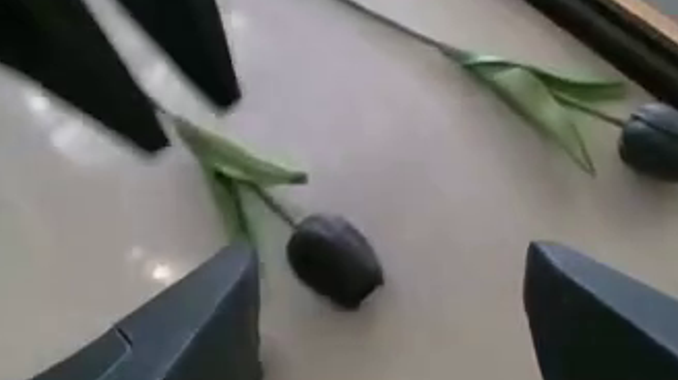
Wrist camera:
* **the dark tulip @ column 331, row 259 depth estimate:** 0.301 m.
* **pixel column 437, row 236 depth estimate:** 0.327 m.
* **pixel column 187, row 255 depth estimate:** 0.346 m.
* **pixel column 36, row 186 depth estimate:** 0.383 m.
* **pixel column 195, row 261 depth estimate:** 0.344 m.
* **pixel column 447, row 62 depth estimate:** 0.374 m.
